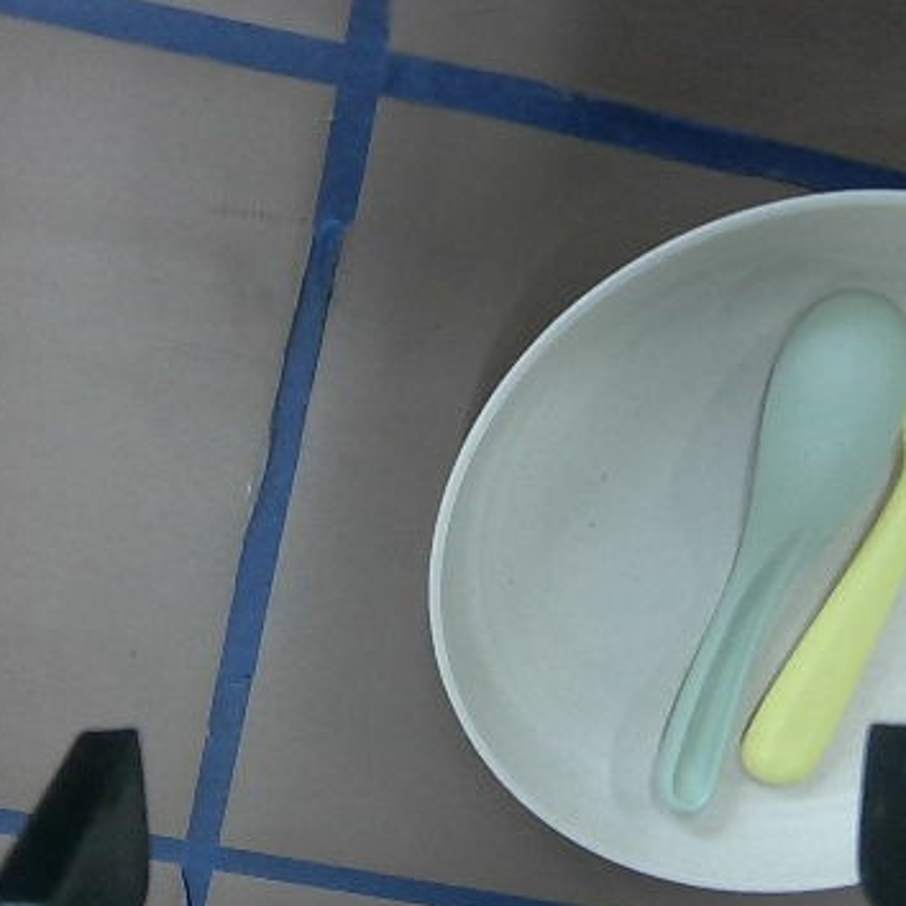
Operator: Without touching the camera, which way should the plate at (595, 492) be moved sideways so that it's centred horizontally in the frame?
Robot: Left
Operator: Is a 5 in forward movement of the gripper going to undershoot the plate at (595, 492) with the fingertips?
Robot: Yes
